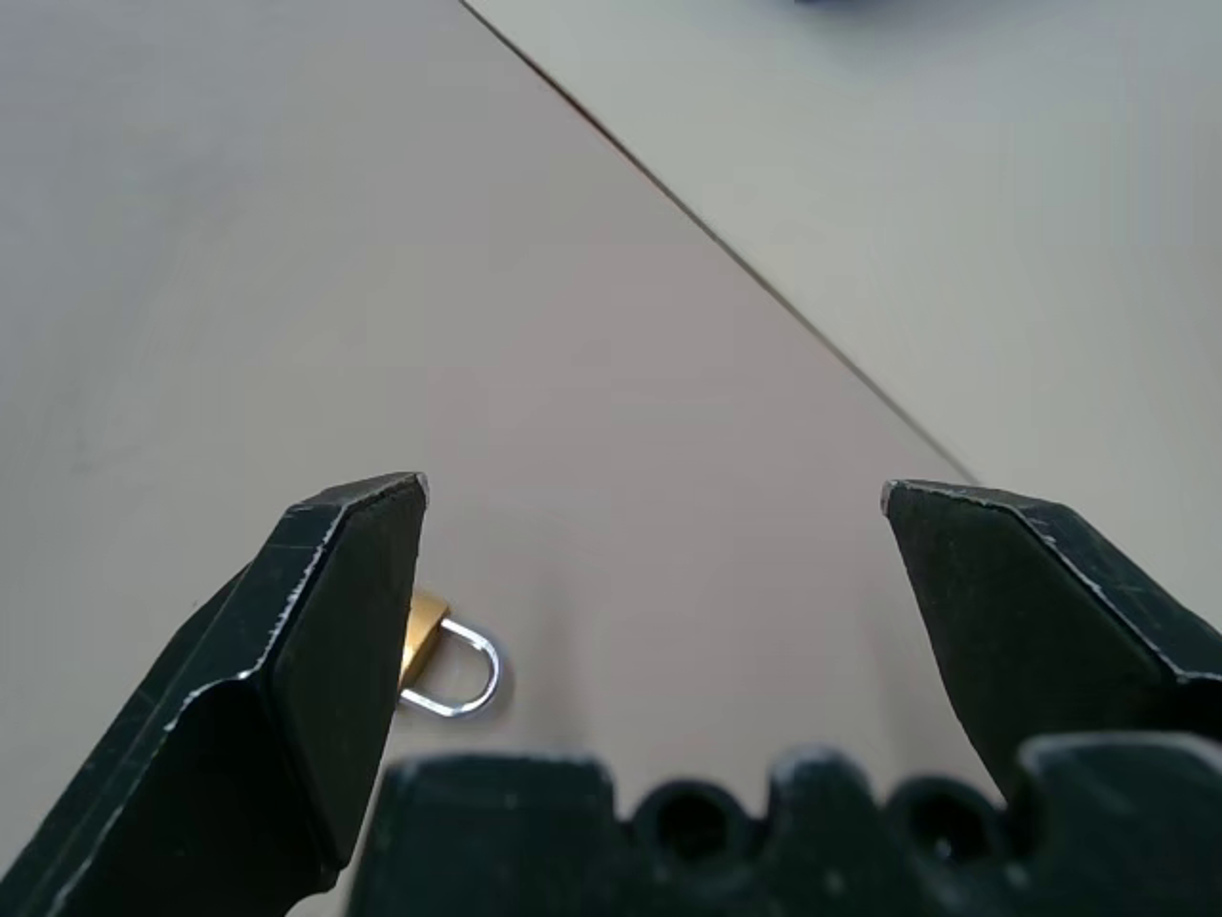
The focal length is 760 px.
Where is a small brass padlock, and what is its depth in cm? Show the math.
Position in the image: (430, 619)
Opposite edges: (444, 717), (458, 622)
Apparent span = sqrt((458 - 444)**2 + (717 - 622)**2) = 96 px
True span ~ 1.8 cm
Depth = focal length * true span / apparent span = 760 * 1.8 / 96 = 14.2 cm
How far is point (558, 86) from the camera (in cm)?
25.4
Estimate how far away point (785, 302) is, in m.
0.214
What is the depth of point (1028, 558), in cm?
7.2
